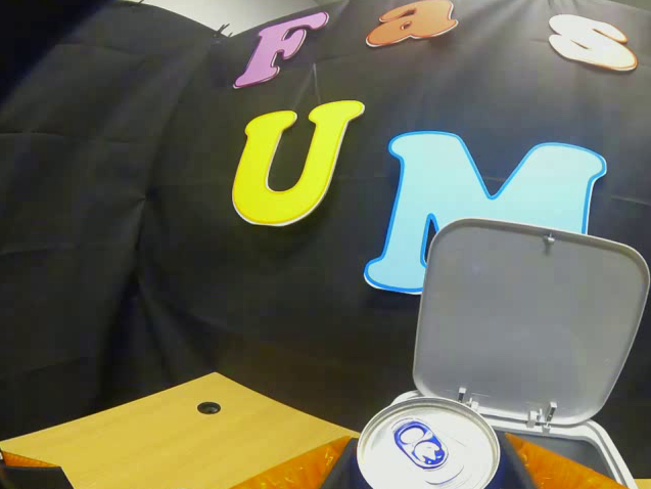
The range from the camera to the spot at pixel (648,462) is 9.1 inches.
The range from the camera to the spot at pixel (338,229) is 22.2 inches.
The range from the camera to the spot at pixel (511,276) is 8.6 inches.
The range from the camera to the spot at pixel (237,177) is 28.1 inches.
The range from the camera to the spot at pixel (370,305) is 20.5 inches.
